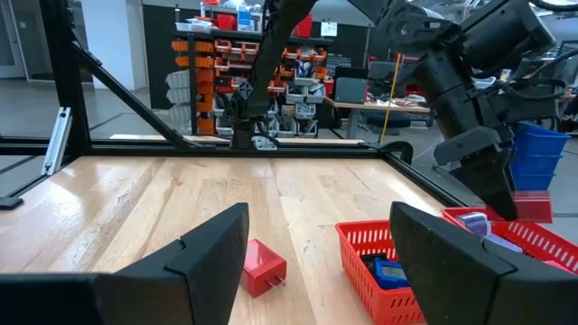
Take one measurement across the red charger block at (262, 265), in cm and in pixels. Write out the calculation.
Real size ≈ 4.9 cm
Edges: (245, 288), (273, 252)
Apparent size = √((273 − 245)² + (288 − 252)²) = 46 px
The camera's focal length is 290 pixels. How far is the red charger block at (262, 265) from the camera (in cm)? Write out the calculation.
Depth = focal length × real size / apparent size = 290 × 4.9 / 46 = 30.9 cm
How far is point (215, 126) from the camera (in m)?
2.605
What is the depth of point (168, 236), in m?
0.398
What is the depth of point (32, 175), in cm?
55.7
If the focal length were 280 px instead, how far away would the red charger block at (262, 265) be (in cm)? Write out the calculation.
Depth = focal length × real size / apparent size = 280 × 4.9 / 46 = 29.8 cm
